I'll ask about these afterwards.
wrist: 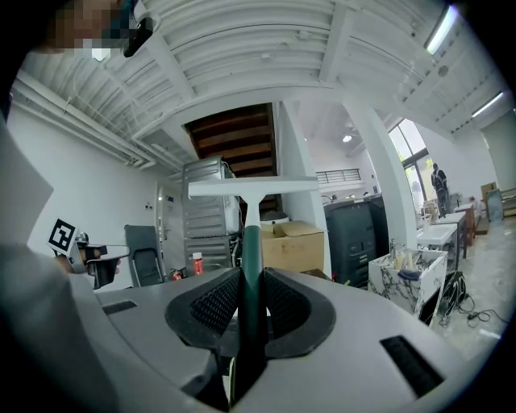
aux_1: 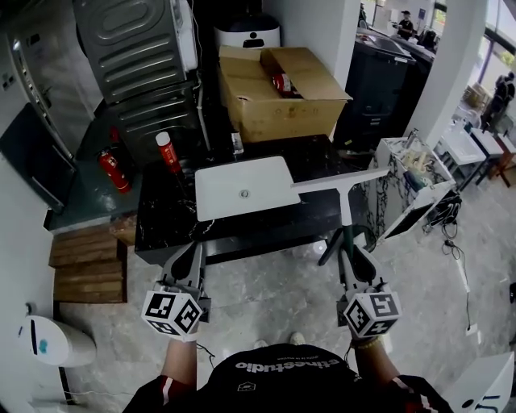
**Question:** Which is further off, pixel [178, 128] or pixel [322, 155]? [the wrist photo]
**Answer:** Pixel [322, 155]

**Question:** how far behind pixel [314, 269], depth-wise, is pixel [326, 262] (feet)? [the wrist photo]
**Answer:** 0.5 ft

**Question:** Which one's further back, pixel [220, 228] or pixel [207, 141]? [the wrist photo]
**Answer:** Pixel [207, 141]

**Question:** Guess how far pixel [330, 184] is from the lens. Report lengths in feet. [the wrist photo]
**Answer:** 18.7 ft

